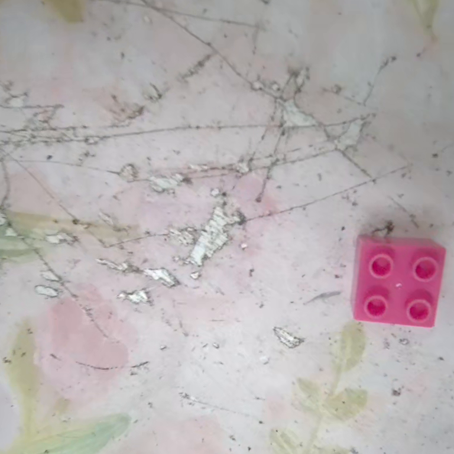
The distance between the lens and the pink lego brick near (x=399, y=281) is 0.162 m.
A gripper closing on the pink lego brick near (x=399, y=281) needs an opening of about 0.034 m.
